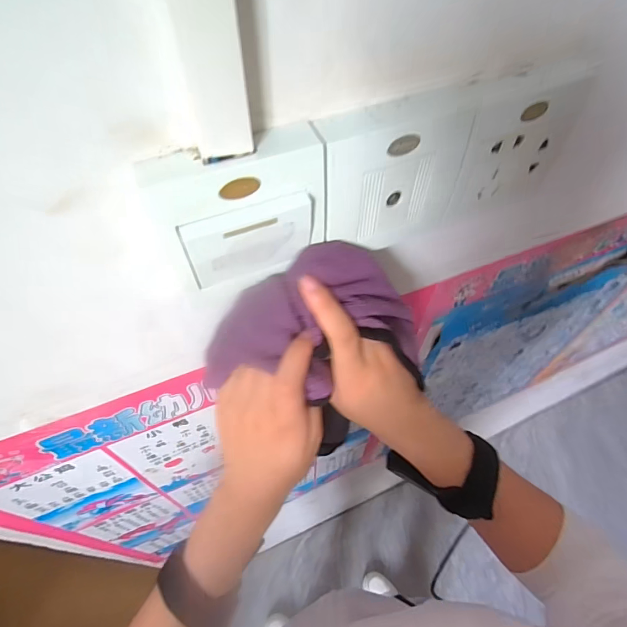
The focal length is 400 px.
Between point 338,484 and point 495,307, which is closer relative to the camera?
point 495,307

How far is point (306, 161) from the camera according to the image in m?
0.19

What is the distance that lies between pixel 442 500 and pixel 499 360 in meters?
0.41

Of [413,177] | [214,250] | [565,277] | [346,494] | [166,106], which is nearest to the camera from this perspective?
[166,106]

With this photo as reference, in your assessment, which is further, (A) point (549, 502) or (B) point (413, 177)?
(A) point (549, 502)

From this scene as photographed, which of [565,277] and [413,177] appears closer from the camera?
[413,177]

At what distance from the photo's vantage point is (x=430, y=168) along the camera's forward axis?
0.742 ft

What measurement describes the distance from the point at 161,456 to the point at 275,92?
38.2 centimetres

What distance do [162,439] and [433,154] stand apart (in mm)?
352

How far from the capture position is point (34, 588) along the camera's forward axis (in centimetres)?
68.0

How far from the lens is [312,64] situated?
178 mm

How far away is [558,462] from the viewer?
136.4 cm

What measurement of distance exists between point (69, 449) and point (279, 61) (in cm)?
33.7

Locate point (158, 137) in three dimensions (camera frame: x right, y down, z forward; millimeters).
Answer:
(-68, -78, 175)

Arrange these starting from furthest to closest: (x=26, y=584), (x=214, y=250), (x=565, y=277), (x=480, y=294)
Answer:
(x=26, y=584), (x=565, y=277), (x=480, y=294), (x=214, y=250)

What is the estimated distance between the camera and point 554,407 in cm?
146.5

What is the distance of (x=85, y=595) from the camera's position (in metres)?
0.73

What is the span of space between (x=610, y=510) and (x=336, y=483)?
0.92 m

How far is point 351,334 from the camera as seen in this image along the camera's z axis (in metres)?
0.25

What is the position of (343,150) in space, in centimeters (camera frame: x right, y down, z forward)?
(1.5, -7.9, 19.4)

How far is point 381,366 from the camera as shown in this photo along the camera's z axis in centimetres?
26.5

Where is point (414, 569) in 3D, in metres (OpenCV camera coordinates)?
(0.314, 0.798, 1.238)

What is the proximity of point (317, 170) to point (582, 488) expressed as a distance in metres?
1.60
